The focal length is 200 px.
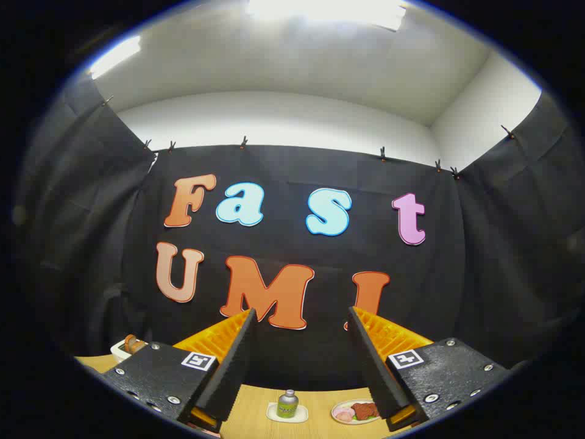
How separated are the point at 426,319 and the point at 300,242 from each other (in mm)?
664

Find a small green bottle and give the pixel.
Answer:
(287, 404)

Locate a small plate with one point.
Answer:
(355,412)

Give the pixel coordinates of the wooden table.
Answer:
(256,411)

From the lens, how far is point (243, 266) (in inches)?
29.06

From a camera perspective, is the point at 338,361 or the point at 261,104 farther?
the point at 261,104

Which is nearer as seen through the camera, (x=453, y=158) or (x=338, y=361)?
(x=338, y=361)

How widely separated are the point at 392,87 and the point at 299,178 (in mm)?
1929

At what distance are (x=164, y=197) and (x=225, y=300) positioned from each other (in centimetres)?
68.3

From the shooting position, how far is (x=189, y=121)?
1669 millimetres

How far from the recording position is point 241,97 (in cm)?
179.3

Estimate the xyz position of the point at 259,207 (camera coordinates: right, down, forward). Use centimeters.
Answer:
(-14.0, -6.1, 83.3)

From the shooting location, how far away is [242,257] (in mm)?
752

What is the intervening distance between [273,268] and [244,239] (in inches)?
7.11

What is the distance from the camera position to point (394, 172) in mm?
854

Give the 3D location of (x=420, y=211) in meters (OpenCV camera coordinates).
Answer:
(0.569, -0.045, 0.760)

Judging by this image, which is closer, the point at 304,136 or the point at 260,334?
the point at 260,334

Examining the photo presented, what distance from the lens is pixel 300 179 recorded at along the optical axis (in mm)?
873

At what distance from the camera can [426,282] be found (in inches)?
25.53

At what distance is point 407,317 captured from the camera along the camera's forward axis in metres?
0.612
